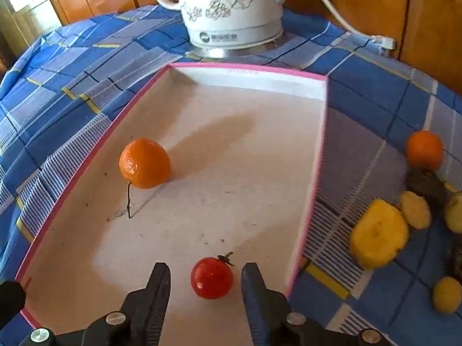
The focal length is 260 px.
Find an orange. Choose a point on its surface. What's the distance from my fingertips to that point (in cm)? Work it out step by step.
Where the fingertips would meet: pixel (207, 271), depth ≈ 12.9 cm
Orange: pixel (144, 163), depth ≈ 19.0 cm
Ahead = object depth − fingertip depth = 19.0 − 12.9 = 6.1 cm
Right of the fingertips ≈ -4.7 cm
Down from the fingertips ≈ -6.5 cm
Total distance = √(ahead² + right² + down²) = √(6.1² + (-4.7)² + (-6.5)²) = 10.1 cm
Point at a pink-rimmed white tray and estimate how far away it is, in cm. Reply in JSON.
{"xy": [311, 202], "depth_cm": 15.2}
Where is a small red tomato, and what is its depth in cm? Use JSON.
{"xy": [211, 277], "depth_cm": 14.5}
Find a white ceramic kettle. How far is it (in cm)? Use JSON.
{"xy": [232, 1], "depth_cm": 25.1}
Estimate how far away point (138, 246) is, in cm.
19.1
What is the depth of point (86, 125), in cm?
29.9
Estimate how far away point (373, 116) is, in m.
0.22
